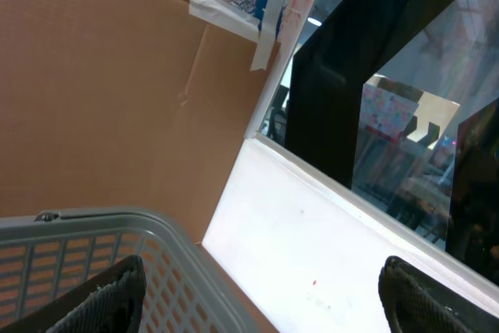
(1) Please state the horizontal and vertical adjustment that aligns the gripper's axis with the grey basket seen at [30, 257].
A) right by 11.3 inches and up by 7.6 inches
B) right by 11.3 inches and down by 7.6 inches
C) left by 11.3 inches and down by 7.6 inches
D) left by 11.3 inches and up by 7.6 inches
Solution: C
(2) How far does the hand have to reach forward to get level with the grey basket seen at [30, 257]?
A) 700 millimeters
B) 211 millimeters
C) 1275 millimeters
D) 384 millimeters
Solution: B
